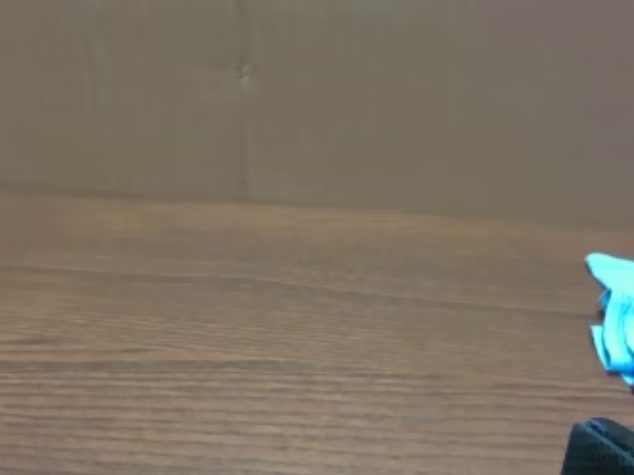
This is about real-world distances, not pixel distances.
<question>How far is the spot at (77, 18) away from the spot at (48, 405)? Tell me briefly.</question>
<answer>Roughly 38.0 cm.</answer>
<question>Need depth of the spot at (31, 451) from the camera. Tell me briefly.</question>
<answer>Somewhere near 33.4 cm.</answer>
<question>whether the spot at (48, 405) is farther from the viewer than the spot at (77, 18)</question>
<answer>no</answer>
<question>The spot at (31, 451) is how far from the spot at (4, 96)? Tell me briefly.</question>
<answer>That's roughly 41.9 cm.</answer>
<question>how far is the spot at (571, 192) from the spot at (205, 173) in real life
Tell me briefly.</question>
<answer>Around 36.2 cm.</answer>
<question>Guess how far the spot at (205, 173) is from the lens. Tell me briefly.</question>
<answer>About 63.8 cm.</answer>
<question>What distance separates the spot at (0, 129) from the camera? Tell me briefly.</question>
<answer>Close to 63.3 cm.</answer>
